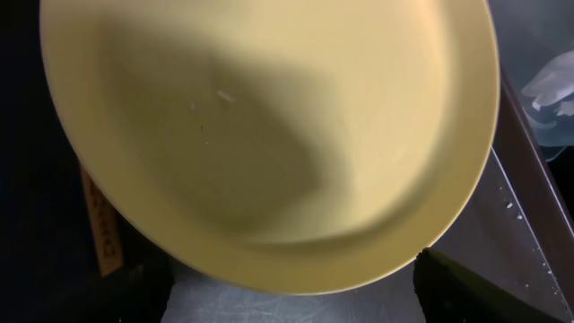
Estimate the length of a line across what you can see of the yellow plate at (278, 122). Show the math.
Actual size ≈ 17.0 cm
Opposite edges: (73, 146), (489, 146)
Size in pixels = 489 − 73 = 416 px
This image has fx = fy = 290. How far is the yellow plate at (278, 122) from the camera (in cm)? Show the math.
Distance = focal length × actual size / size in pixels = 290 × 17.0 / 416 = 11.9 cm
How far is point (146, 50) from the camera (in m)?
0.11
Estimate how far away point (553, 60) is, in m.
0.15
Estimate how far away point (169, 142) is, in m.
0.11
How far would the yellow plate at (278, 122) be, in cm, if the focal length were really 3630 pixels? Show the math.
Distance = focal length × actual size / size in pixels = 3630 × 17.0 / 416 = 148.3 cm
